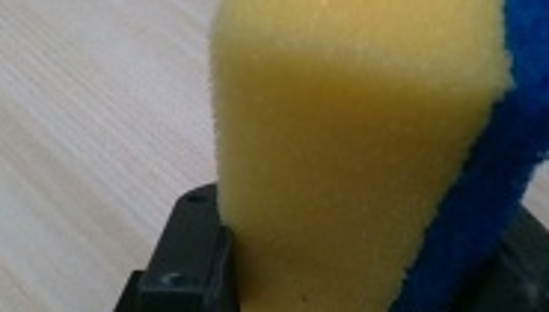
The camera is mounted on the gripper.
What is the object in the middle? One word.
Sponge
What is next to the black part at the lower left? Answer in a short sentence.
The yellow foam of the sponge is next to it.
Which of the surface at (408, 268) and the sponge at (393, 96) is at the greater distance from the camera? Tell me briefly.
The surface at (408, 268), it's more distant.
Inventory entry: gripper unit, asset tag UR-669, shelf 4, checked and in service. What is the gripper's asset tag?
UR-669
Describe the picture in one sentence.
A close-up shows a yellow sponge with a blue scouring layer by black gripper parts, above a pale wood-grain surface.
Between the surface at (209, 144) and the surface at (84, 274), what's closest to the camera? Tell me briefly.
The surface at (84, 274) is nearer the lens.
Give me the direct distance from the surface at (54, 191) to the sponge at (393, 96). Tell me briefly.
Straight line: 5.2 inches.
